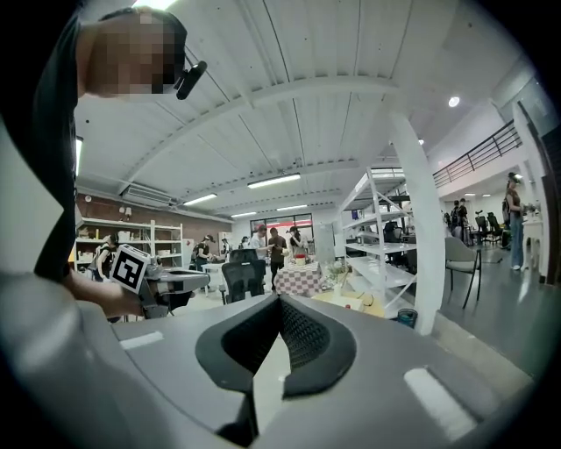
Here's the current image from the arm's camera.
Is the spot at (321, 210) or is the spot at (385, 284) the farther one from the camera? -> The spot at (321, 210)
The spot at (168, 161) further away than the spot at (213, 279)? Yes or no? -> No
Can you tell how far the spot at (195, 231) is from the camera? -> About 476 cm
What is the depth value of the spot at (173, 217)? -> About 395 cm
